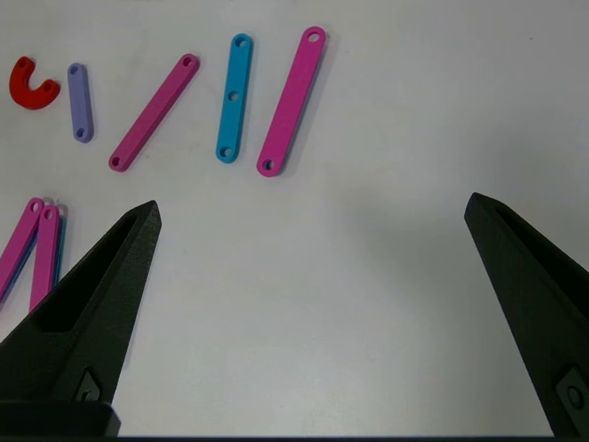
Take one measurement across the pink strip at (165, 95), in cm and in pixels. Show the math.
Real size ≈ 12.7 cm
Endpoints: (113, 169), (194, 56)
Apparent size = √((194 - 113)² + (169 - 56)²) = 139 px
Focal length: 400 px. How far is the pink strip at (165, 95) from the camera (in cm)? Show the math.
Depth = focal length · real size / apparent size = 400 · 12.7 / 139 = 36.5 cm
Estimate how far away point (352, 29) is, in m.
0.332
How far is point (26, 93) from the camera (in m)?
0.419
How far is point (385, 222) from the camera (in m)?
0.295
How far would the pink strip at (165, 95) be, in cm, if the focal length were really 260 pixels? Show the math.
Depth = focal length · real size / apparent size = 260 · 12.7 / 139 = 23.8 cm
